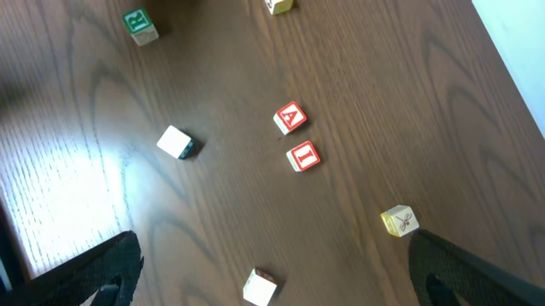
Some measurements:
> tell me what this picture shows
a few small colored letter cubes are scattered on a dark wood-grain surface, with dark gripper fingers at the bottom edges.
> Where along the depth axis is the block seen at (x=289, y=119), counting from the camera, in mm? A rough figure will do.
~353 mm
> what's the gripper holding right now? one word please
nothing
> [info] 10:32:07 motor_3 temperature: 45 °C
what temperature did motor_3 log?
45 °C
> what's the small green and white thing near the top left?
it's a small cube-shaped letter block.
